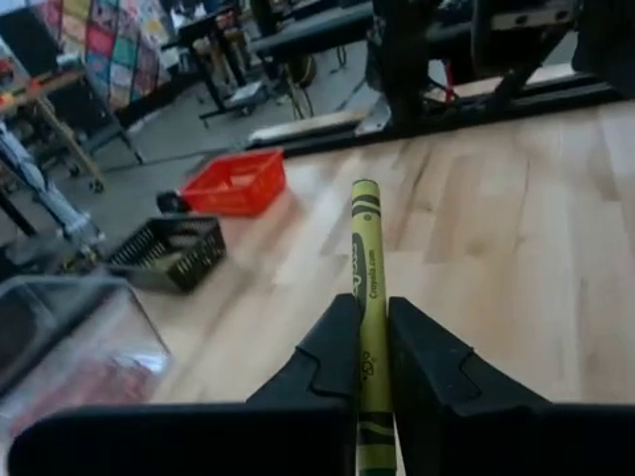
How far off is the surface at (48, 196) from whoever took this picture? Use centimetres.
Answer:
Roughly 333.1 centimetres.
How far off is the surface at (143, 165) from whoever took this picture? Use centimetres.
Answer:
Roughly 434.0 centimetres.
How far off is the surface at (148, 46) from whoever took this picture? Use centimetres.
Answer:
Roughly 562.5 centimetres.
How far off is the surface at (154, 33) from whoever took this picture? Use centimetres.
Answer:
Roughly 562.8 centimetres.
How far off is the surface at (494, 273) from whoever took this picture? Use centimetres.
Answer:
Roughly 38.3 centimetres.
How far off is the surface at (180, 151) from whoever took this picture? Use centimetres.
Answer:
Roughly 430.2 centimetres.
